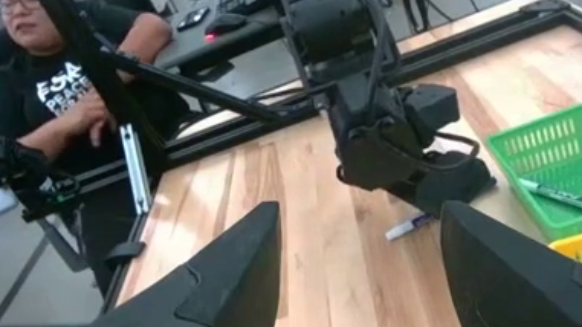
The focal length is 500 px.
the point at (260,317) z-depth = 8.4 cm
distance the point at (527,25) to the point at (578,40) = 9.2 cm
d(the point at (451,8), the point at (315,147)) = 263.4 cm
depth at the point at (373,133) = 36.6 cm
the point at (373,133) / the point at (260,317) distance = 29.4 cm
measured depth of the point at (315,147) = 74.8 cm
